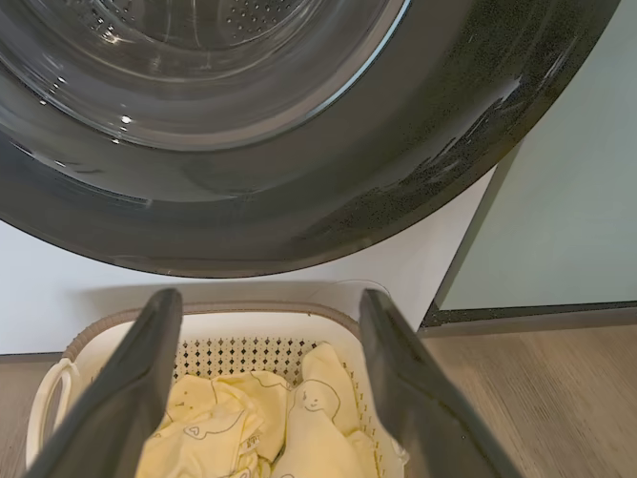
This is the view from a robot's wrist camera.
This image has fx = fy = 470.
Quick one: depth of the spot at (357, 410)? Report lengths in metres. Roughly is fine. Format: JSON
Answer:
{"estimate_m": 0.45}
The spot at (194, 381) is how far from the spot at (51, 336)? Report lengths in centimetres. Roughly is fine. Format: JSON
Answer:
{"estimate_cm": 17}
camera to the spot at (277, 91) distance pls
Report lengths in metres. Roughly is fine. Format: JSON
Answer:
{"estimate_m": 0.37}
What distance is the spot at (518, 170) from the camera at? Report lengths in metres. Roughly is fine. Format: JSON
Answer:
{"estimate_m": 0.47}
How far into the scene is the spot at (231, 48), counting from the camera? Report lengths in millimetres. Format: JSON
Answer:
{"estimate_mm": 354}
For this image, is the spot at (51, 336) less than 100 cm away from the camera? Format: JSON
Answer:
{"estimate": true}
